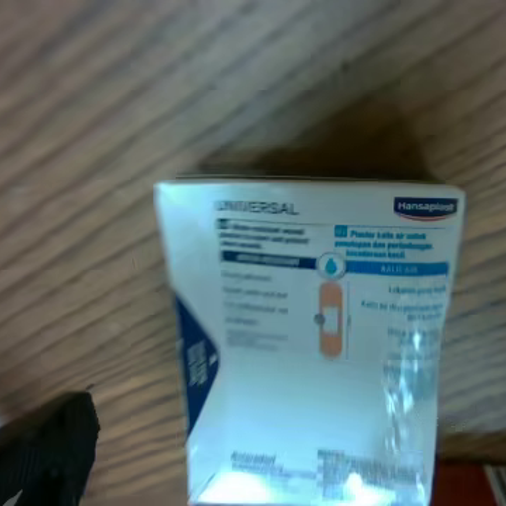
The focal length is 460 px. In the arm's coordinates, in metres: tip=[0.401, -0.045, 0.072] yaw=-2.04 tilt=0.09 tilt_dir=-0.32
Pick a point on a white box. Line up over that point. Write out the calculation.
White box: at (312, 262)
Where the gripper would land: (308, 330)
Gap right in the picture ~ 0.001 m
Gap up in the picture ~ 0.021 m
Picture right, in the arm's axes = (cos(yaw), sin(yaw)) = (cos(-2.04), sin(-2.04)) = (-0.452, -0.892)
Picture up, in the arm's axes = (-sin(yaw), cos(yaw)) = (0.892, -0.452)
Move = gap right * picture right + gap up * picture up = 0.001 * (-0.452, -0.892) + 0.021 * (0.892, -0.452) = (0.018, -0.010) m
Goal = tip + move = (0.401, -0.045) + (0.018, -0.010) = (0.419, -0.055) m
Distance to move = sqrt(0.018**2 + (-0.010)**2) = 0.021 m
Lined up before the move (within 0.02 m)? 0.021 >= 0.02, so no
